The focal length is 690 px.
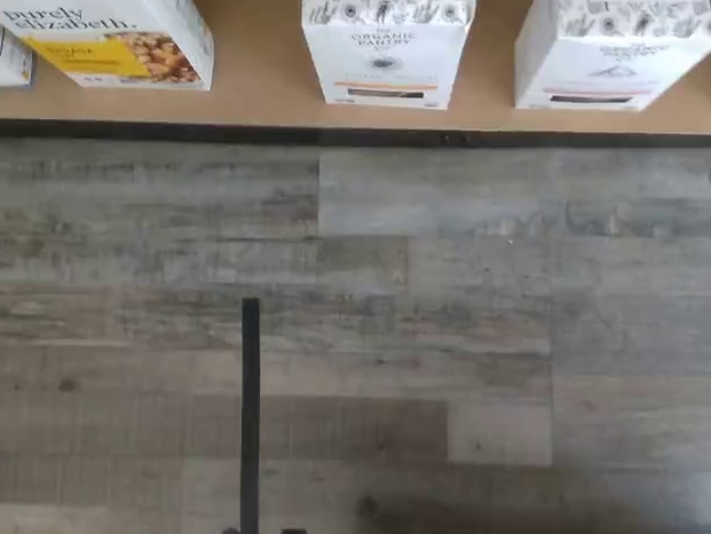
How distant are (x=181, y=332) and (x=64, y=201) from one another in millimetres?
195

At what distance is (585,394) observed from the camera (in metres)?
0.71

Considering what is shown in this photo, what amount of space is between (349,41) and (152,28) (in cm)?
15.8

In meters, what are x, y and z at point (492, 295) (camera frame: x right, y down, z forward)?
(0.145, 0.030, 0.727)

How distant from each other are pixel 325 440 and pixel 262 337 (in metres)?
0.13

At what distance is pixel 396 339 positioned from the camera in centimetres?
72.9

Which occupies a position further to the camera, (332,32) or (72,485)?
(72,485)

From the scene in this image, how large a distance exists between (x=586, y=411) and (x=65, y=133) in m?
0.62

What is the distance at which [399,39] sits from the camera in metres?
0.52

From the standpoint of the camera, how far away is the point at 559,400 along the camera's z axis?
71.2cm

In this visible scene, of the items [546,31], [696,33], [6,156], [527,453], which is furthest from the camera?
[6,156]

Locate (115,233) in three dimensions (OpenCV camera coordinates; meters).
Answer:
(-0.262, -0.037, 0.757)

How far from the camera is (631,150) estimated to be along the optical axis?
73.3 centimetres

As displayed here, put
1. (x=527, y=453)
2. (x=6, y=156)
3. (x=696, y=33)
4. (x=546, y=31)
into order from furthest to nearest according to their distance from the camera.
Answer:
1. (x=6, y=156)
2. (x=527, y=453)
3. (x=546, y=31)
4. (x=696, y=33)

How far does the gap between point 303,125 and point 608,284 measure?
35.4cm

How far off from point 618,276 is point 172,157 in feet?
1.62

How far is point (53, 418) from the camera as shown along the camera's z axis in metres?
0.74

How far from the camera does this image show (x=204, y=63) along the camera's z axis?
655 mm

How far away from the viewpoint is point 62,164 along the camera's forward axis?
767 millimetres

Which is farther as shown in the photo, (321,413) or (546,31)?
(321,413)

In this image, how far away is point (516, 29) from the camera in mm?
679

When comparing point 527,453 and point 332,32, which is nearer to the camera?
point 332,32

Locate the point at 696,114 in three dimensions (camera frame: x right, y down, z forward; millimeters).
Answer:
(326, -146, 663)
